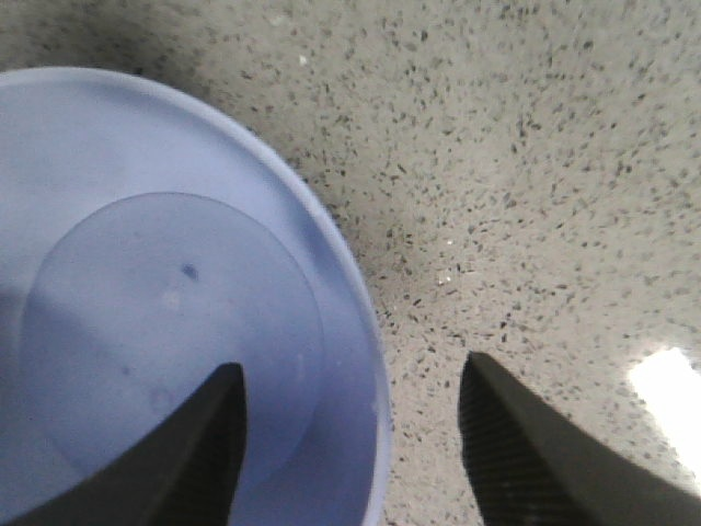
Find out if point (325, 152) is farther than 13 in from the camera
No
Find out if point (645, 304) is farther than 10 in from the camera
No
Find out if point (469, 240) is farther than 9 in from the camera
No
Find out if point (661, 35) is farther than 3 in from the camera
Yes
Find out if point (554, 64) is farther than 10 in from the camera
No
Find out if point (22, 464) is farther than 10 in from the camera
No
